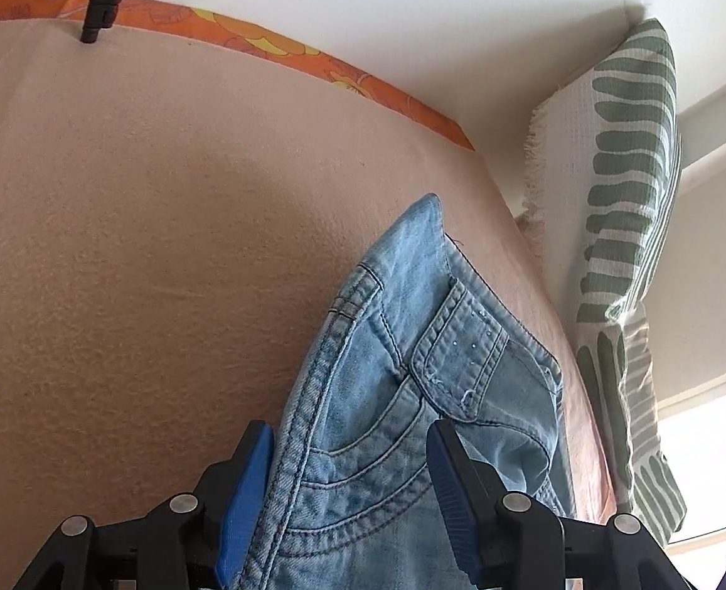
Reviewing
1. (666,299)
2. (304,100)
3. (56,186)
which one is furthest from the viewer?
(666,299)

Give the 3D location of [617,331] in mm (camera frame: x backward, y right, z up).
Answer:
(-454, 351, -41)

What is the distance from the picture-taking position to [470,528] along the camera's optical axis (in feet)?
0.223

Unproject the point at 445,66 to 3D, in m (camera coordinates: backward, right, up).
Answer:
(-0.450, 0.110, 0.308)

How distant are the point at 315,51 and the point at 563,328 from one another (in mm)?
483

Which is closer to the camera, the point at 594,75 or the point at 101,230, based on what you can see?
the point at 101,230

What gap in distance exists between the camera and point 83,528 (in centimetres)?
5.4

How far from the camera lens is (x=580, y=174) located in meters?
0.489

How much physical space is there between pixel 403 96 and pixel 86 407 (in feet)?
1.615

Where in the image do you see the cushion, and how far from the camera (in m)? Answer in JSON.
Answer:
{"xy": [629, 162], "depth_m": 0.439}

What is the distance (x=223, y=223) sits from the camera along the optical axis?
0.184m

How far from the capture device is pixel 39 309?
0.353ft

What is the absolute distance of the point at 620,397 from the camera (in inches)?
18.13

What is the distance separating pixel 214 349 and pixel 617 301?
523mm

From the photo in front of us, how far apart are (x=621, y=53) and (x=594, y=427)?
532 mm

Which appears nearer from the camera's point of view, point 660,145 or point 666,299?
point 660,145

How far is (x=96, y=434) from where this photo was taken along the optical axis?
0.333 ft

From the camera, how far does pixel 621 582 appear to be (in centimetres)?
4.4

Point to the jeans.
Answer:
(390,413)
